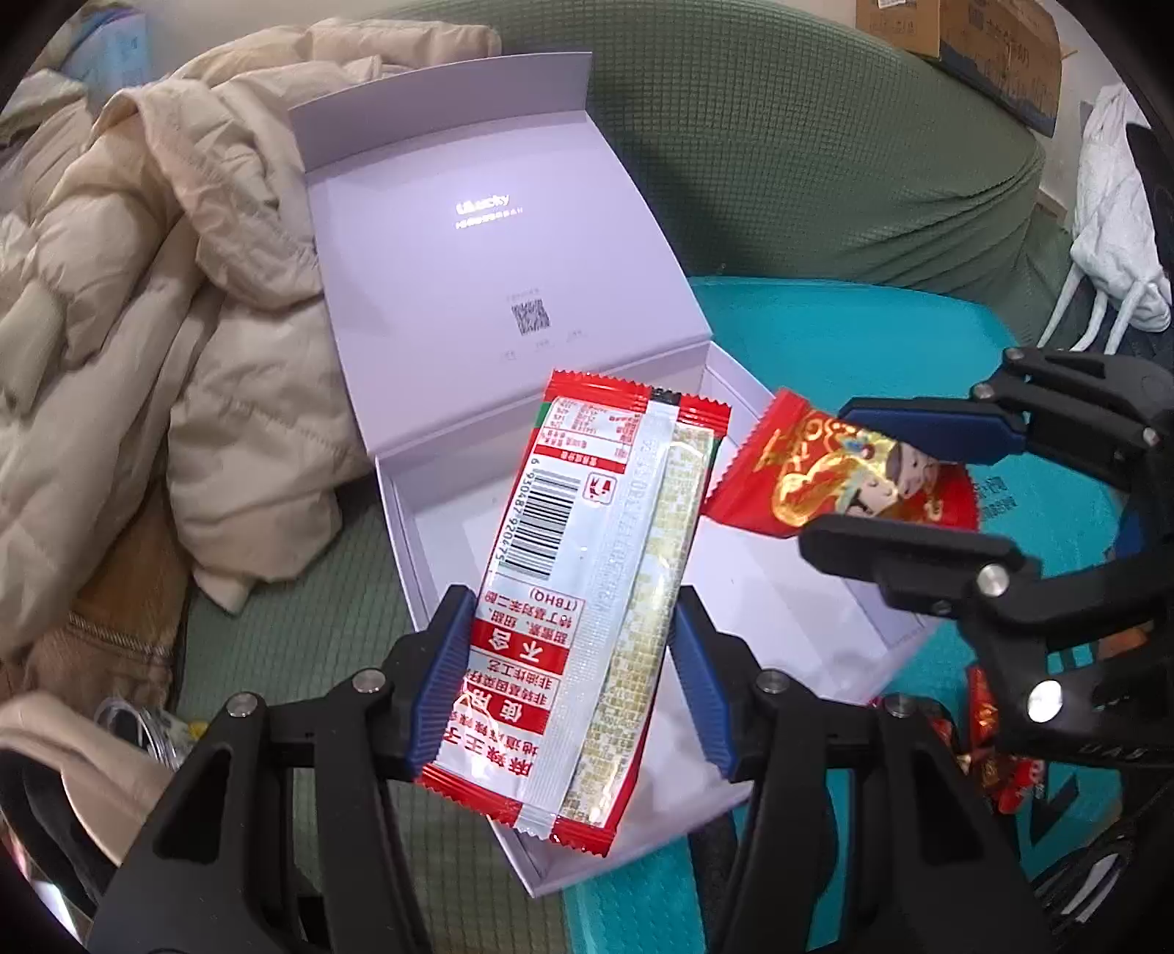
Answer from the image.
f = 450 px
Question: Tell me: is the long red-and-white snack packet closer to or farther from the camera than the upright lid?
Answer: closer

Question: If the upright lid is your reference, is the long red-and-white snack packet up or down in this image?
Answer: down

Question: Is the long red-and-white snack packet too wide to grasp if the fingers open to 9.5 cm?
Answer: no

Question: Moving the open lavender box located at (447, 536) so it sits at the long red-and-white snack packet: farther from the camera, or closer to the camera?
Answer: closer

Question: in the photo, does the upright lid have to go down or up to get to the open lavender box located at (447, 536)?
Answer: down

